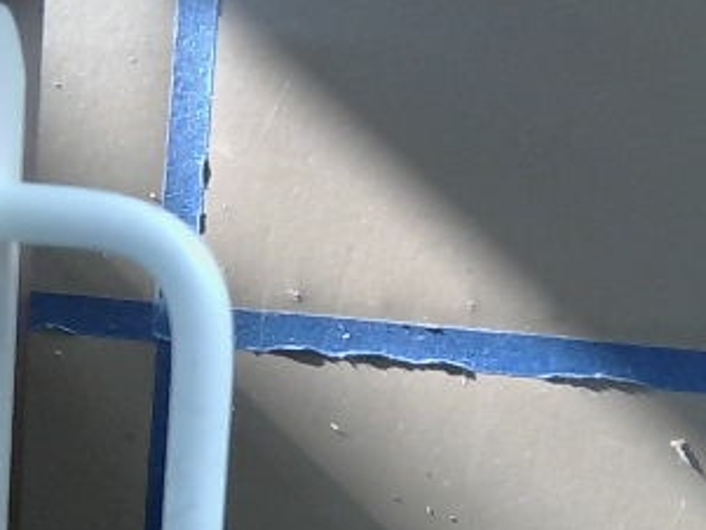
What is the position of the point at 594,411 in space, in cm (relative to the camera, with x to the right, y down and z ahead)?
(5.6, 3.4, 25.9)

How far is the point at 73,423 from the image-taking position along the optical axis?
0.27m

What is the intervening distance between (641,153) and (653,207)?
0.01 m

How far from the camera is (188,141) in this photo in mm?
266

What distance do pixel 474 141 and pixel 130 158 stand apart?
0.273ft

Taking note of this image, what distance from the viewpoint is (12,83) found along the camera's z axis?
13.6 cm

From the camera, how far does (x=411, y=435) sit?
0.26m

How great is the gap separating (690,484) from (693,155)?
7.5 centimetres

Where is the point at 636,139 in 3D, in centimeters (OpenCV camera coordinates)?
(6.4, -2.8, 25.8)

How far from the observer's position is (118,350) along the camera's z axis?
26.8cm

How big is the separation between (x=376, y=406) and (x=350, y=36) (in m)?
0.09

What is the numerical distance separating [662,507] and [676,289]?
51mm

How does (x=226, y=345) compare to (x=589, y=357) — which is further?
(x=589, y=357)

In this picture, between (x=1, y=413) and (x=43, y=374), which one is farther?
(x=43, y=374)

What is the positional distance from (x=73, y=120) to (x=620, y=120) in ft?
0.43

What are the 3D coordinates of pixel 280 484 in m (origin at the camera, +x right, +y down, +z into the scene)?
(-0.018, 0.054, 0.265)

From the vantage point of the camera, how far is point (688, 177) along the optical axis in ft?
0.84

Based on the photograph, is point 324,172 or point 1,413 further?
point 324,172

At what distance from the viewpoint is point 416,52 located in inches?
10.31

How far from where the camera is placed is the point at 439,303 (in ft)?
0.86

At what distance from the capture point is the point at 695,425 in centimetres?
25.7
